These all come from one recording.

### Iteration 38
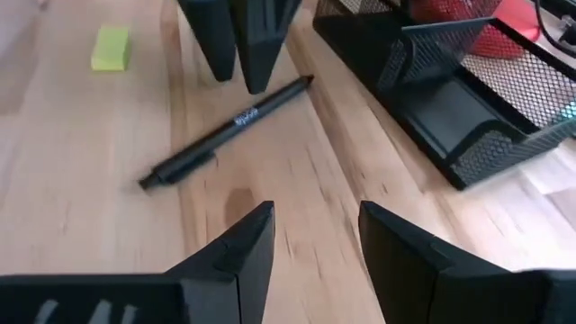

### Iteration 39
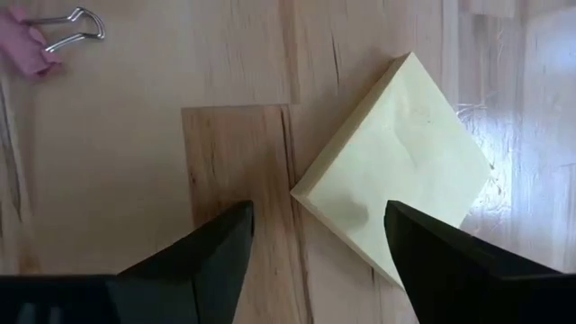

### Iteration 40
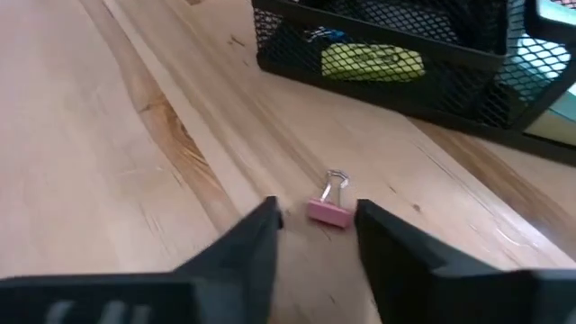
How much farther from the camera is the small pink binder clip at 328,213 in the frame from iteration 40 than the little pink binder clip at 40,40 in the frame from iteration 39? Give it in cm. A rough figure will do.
4 cm.
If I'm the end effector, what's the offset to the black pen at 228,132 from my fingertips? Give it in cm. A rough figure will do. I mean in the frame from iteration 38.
5 cm to the left, 1 cm up, 8 cm forward.
